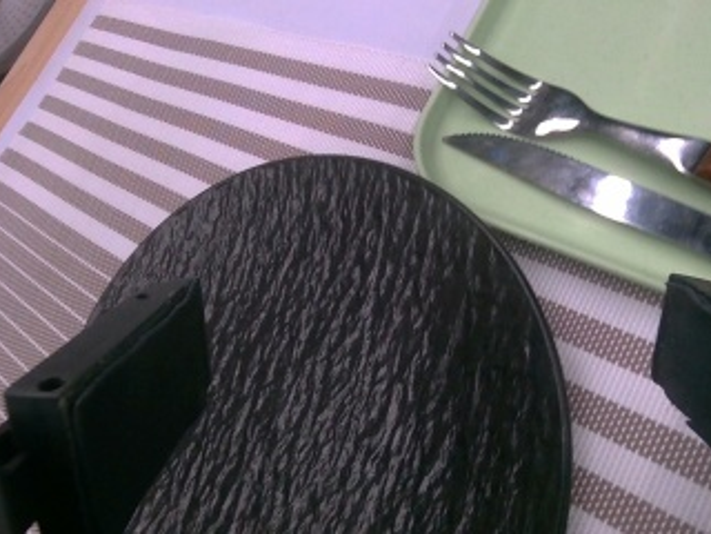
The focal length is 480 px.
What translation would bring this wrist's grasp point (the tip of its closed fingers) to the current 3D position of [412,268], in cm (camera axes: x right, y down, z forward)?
(0.5, -0.7, 6.1)

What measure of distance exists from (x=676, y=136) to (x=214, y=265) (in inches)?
7.26

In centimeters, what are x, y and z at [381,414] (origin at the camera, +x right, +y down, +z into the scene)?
(0.9, 5.1, 16.7)

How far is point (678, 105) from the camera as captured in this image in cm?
16.4

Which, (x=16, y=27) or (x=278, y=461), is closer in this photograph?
(x=278, y=461)

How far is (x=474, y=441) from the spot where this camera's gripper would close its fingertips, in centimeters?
6.1

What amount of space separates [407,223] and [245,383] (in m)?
0.09

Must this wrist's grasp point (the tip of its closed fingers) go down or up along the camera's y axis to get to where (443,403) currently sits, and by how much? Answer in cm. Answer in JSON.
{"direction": "down", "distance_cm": 3.7}

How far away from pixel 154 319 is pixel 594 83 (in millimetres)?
177

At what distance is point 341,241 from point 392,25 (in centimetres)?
12.0

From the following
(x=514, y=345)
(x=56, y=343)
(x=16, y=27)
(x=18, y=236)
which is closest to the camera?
(x=514, y=345)

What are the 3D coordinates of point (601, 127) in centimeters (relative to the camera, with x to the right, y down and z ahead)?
(9.0, -5.1, 17.1)

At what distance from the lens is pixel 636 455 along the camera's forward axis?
14.0cm

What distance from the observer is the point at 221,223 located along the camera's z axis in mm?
215

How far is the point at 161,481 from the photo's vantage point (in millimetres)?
193

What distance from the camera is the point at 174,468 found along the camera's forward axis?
19.3 centimetres

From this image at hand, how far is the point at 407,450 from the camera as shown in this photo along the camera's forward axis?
158 mm

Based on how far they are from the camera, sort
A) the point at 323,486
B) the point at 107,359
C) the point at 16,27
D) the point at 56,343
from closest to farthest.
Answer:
the point at 107,359, the point at 323,486, the point at 56,343, the point at 16,27

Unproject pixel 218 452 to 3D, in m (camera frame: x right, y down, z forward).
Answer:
(-0.053, 0.072, 0.189)

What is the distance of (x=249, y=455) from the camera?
183mm

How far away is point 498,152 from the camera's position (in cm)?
18.5

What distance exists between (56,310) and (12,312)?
38 mm

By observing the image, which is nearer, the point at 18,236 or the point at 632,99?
the point at 632,99

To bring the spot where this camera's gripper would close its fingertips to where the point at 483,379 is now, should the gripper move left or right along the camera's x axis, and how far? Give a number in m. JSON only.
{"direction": "right", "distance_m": 0.025}

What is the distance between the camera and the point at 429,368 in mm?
162

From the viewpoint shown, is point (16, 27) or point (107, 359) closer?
point (107, 359)

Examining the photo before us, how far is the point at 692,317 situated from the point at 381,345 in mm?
110
